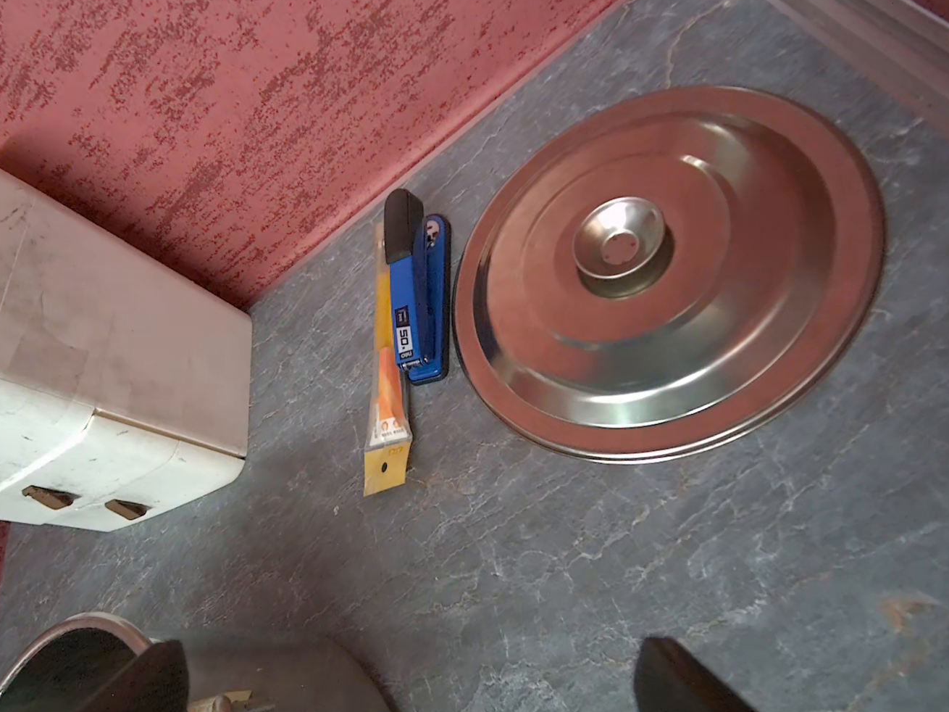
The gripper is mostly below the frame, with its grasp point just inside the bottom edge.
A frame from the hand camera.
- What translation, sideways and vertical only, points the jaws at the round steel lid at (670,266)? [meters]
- 0.166 m to the right; 0.016 m up
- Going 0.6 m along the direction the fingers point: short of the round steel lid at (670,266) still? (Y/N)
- N
